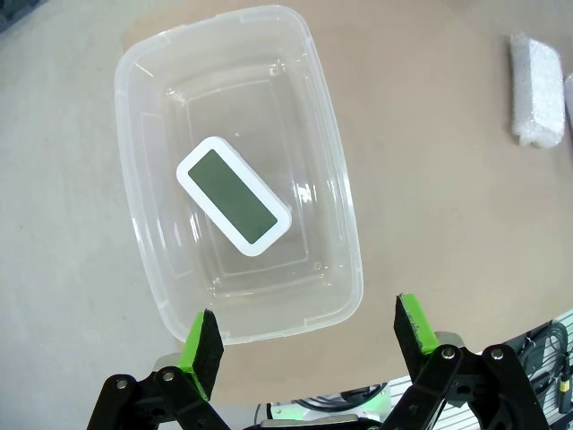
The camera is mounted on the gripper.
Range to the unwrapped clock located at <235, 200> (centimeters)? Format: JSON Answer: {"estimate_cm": 35.1}
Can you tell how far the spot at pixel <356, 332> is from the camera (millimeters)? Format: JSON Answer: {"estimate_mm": 415}
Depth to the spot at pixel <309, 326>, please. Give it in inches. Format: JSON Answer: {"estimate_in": 12.1}
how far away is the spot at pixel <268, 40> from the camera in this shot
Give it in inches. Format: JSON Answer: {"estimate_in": 13.1}
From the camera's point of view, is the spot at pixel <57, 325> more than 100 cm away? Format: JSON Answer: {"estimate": true}
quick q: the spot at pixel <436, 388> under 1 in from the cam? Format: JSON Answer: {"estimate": false}
